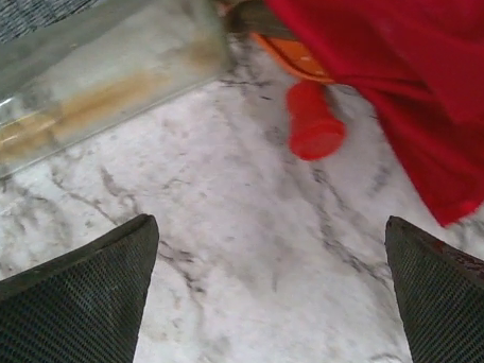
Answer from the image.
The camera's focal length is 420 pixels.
1. Compute the distance from the fingertips to the red cloth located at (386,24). [metres] Digits only.
0.131
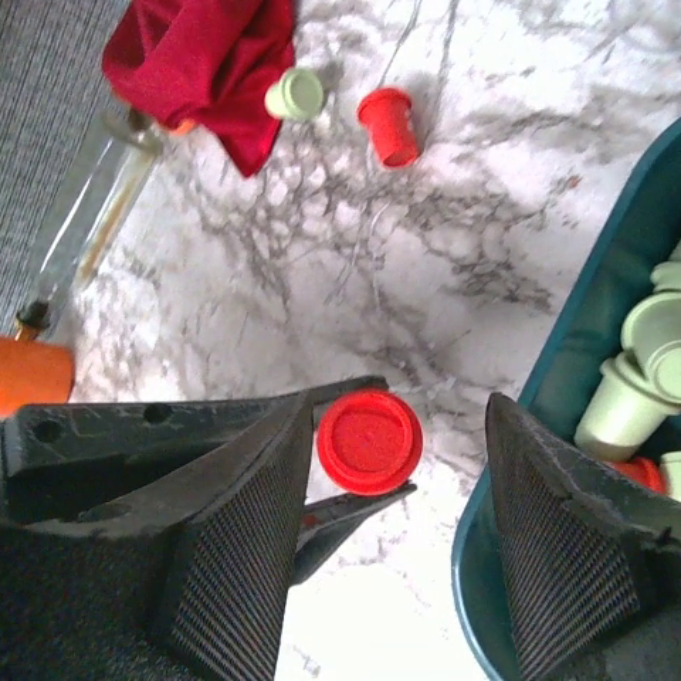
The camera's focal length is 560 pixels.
2. Compute the distance from the fingertips to the red cloth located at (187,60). [metres] Digits only.
0.396
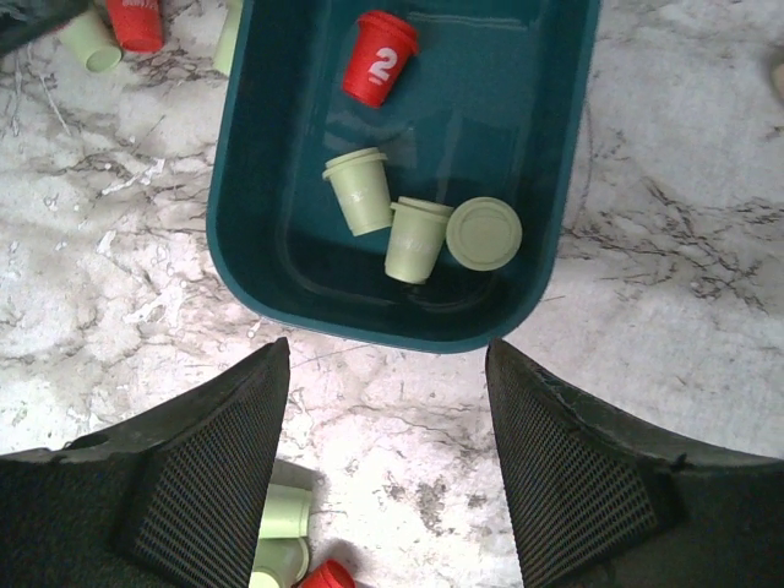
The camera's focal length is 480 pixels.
3. Compute the distance from the fingertips to the teal basket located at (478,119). [metres] Digits only.
0.184
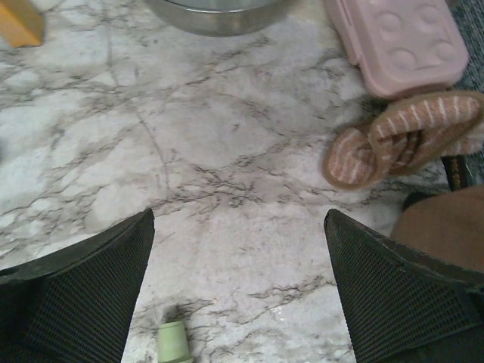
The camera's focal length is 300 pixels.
4. Compute the distance from the fingertips to the pink case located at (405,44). [metres] Digits only.
0.306
